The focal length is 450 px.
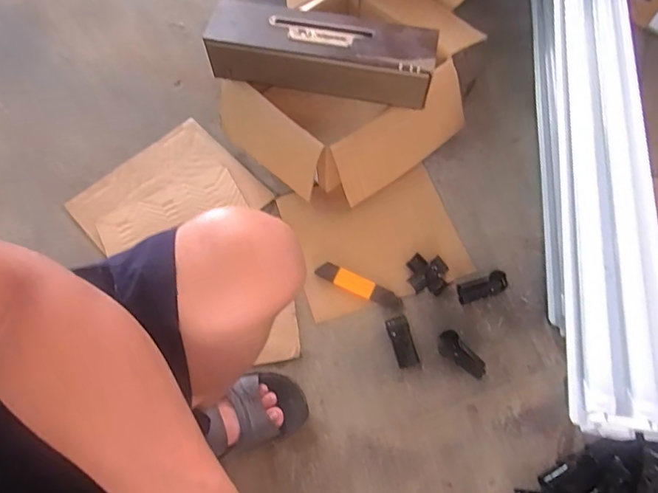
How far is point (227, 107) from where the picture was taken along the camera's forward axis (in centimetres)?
90.1

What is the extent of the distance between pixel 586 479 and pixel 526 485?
0.322 feet

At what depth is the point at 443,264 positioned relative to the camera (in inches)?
30.57

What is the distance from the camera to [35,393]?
28.9cm

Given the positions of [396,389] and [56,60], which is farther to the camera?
[56,60]

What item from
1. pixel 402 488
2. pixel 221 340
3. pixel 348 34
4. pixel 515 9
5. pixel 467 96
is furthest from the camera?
pixel 515 9

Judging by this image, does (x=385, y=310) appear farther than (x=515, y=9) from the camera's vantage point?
No

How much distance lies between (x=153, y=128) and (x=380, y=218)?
512 mm

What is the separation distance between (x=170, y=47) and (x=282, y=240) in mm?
868

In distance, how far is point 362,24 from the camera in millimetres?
739

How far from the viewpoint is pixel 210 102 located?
932 millimetres

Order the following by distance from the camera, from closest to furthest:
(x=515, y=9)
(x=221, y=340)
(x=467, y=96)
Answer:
(x=221, y=340)
(x=467, y=96)
(x=515, y=9)

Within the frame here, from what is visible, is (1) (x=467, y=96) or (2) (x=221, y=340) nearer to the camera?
(2) (x=221, y=340)

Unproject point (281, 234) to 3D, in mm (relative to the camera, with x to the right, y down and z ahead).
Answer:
(-39, -10, 370)

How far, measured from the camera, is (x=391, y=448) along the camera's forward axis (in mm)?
669

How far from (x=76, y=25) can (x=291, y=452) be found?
1.079m

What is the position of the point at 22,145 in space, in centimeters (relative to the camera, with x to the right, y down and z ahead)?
(-60.9, -20.2, 88.7)

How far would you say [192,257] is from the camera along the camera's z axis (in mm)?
346

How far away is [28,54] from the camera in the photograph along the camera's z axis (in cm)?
102.6

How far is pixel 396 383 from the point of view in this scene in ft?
2.315

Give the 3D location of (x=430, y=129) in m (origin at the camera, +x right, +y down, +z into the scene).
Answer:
(0.189, -0.219, 0.836)

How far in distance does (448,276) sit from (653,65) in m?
0.835

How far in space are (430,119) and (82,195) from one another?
663 millimetres
